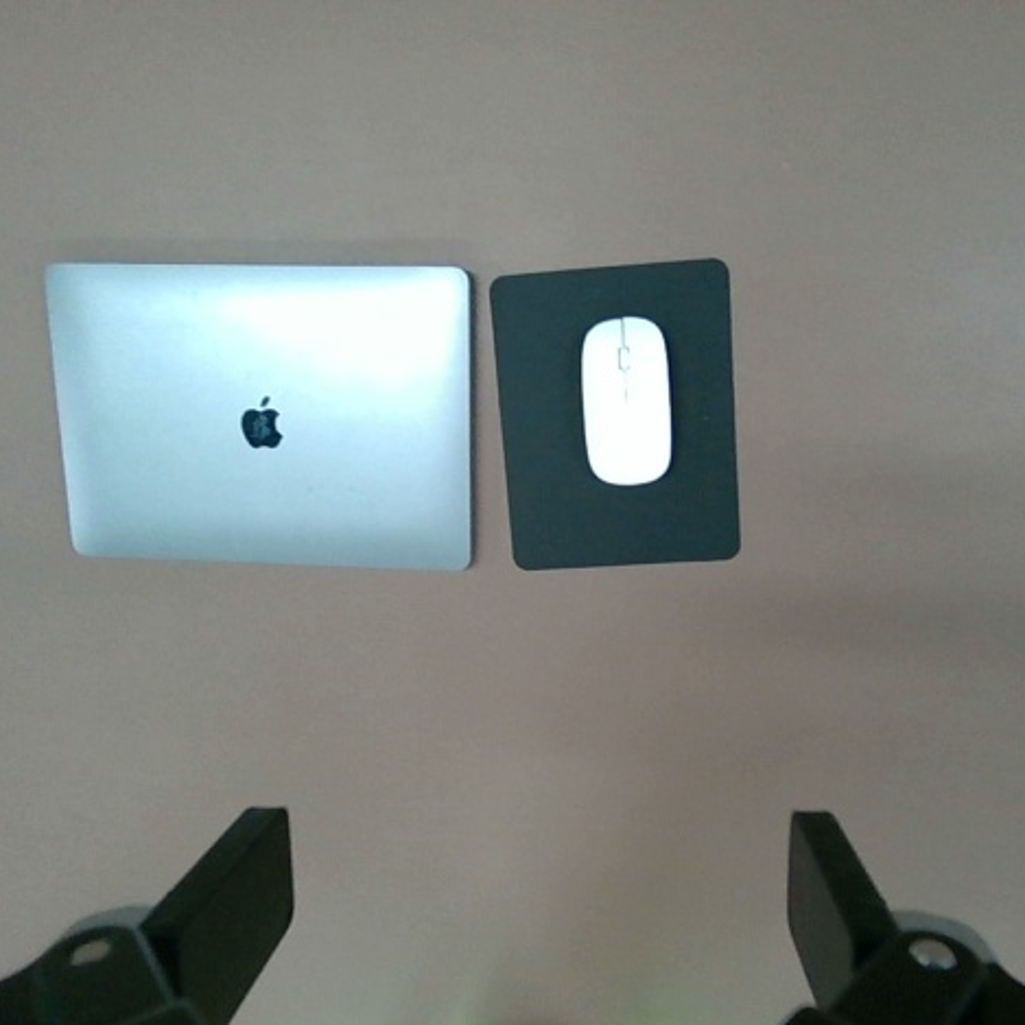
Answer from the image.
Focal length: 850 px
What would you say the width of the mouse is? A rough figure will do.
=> 6 centimeters, roughly.
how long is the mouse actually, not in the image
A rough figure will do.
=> Looks like 11 centimeters.
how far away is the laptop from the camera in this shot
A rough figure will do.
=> I'd estimate 60 centimeters.
